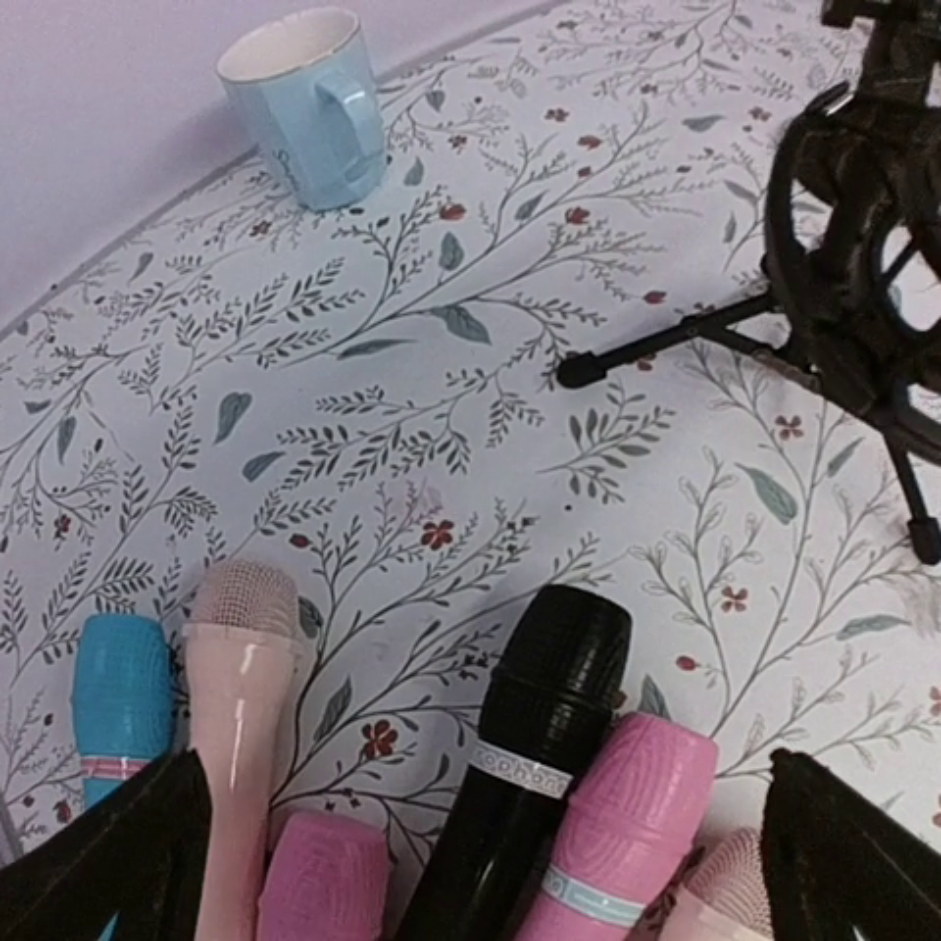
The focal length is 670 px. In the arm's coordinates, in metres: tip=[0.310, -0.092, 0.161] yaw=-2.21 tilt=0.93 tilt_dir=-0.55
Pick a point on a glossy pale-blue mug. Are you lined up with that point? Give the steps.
Glossy pale-blue mug: at (297, 77)
Spot straight below the gripper: (531, 792)
Error right in the image ≈ -0.100 m
Error up in the image ≈ 0.314 m
Image right, in the arm's axes = (cos(yaw), sin(yaw)) = (cos(-2.21), sin(-2.21)) = (-0.597, -0.803)
Image up, in the arm's axes = (-sin(yaw), cos(yaw)) = (0.803, -0.597)
Move = error right * image right + error up * image up = -0.100 * (-0.597, -0.803) + 0.314 * (0.803, -0.597) = (0.312, -0.107) m
New position = tip + move = (0.310, -0.092) + (0.312, -0.107) = (0.622, -0.199) m
Distance to move = sqrt(0.312^2 + (-0.107)^2) = 0.330 m
Lined up (within 0.02 m)? 0.330 >= 0.02, so no
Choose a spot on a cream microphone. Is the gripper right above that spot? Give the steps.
Cream microphone: at (240, 628)
Spot straight below the gripper: (531, 792)
Error right in the image ≈ -0.105 m
Error up in the image ≈ 0.055 m
Image right, in the arm's axes = (cos(yaw), sin(yaw)) = (cos(-2.21), sin(-2.21)) = (-0.597, -0.803)
Image up, in the arm's axes = (-sin(yaw), cos(yaw)) = (0.803, -0.597)
Move = error right * image right + error up * image up = -0.105 * (-0.597, -0.803) + 0.055 * (0.803, -0.597) = (0.107, 0.051) m
New position = tip + move = (0.310, -0.092) + (0.107, 0.051) = (0.417, -0.041) m
Distance to move = sqrt(0.107^2 + 0.051^2) = 0.119 m
Lined up (within 0.02 m)? 0.119 >= 0.02, so no
